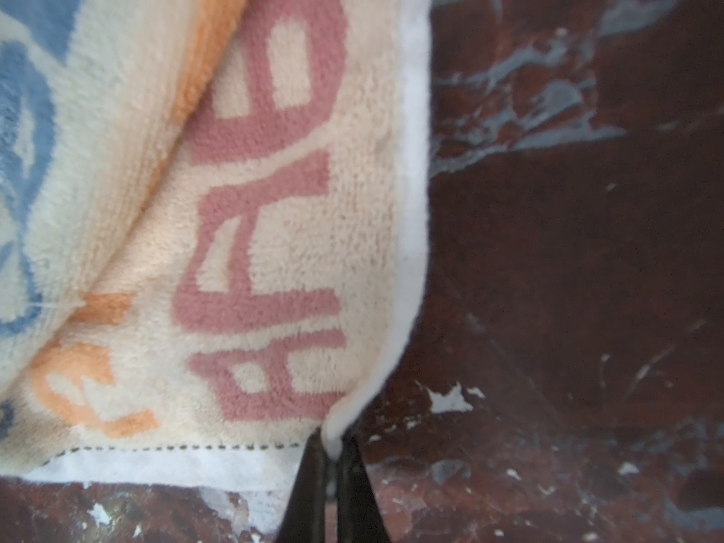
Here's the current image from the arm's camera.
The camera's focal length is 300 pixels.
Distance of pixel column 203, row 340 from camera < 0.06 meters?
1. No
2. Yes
1.
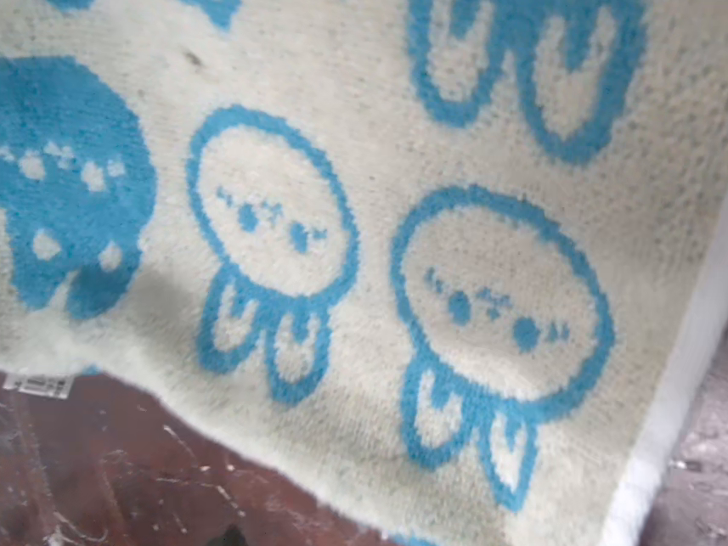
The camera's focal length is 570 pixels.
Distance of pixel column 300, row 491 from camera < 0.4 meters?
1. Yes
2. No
1.
